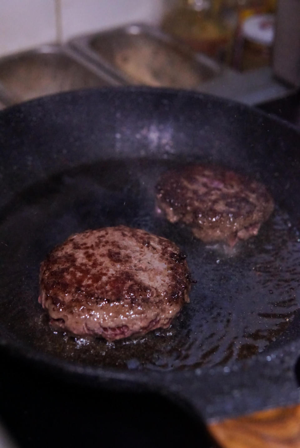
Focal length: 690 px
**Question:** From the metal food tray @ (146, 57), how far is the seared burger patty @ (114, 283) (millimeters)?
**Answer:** 396 millimeters

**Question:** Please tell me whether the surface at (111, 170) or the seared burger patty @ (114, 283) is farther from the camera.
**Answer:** the surface at (111, 170)

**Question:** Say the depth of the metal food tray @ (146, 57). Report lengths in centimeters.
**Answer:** 79.1 centimeters

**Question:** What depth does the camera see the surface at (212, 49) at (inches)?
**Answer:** 33.4 inches

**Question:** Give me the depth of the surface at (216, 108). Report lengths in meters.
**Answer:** 0.592 meters

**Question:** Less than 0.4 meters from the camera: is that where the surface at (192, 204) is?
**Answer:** no

